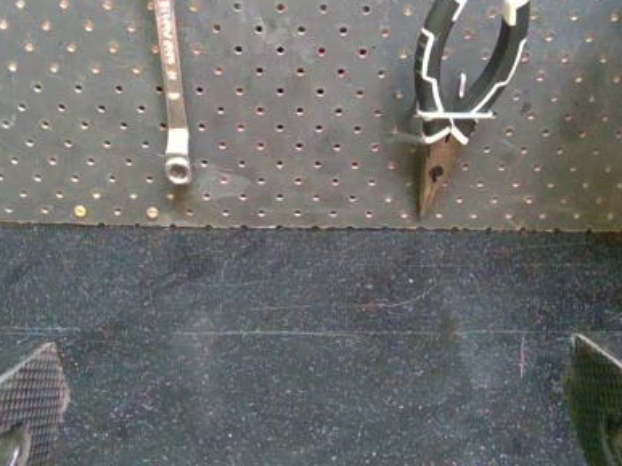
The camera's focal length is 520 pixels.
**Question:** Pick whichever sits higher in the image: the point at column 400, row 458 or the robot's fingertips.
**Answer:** The robot's fingertips.

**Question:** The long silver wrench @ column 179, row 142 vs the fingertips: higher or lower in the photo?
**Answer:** Higher.

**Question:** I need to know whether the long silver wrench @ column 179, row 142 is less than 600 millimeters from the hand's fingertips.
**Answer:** Yep.

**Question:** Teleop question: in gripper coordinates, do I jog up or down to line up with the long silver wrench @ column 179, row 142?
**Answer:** Down.

